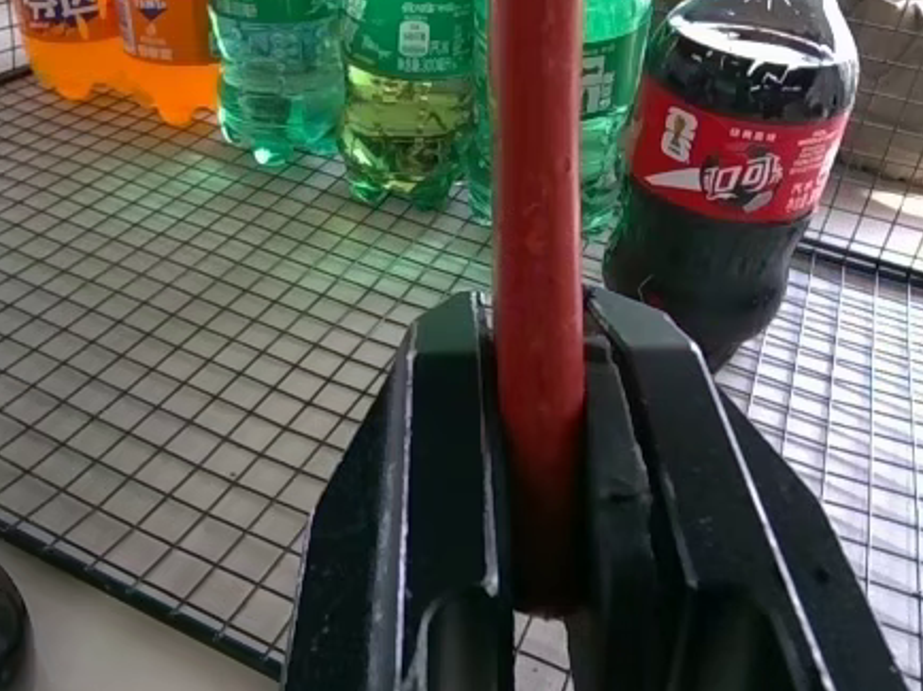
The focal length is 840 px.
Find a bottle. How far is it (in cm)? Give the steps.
Position in the image: (751, 64)
Opposite edges: (643, 76), (838, 142)
Size in the image = sqrt((838 - 643)^2 + (142 - 76)^2) = 206 px
Actual size ≈ 5.7 cm
Depth = focal length * actual size / size in the image = 840 * 5.7 / 206 = 23.2 cm
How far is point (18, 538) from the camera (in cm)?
20.8
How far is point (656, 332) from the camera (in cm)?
7.7
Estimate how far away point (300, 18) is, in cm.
34.3
